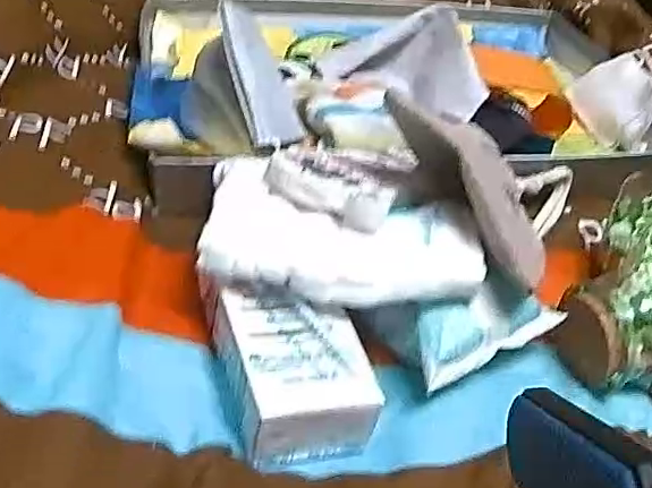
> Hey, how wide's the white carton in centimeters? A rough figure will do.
It's about 6 cm across.
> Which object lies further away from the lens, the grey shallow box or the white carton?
It would be the grey shallow box.
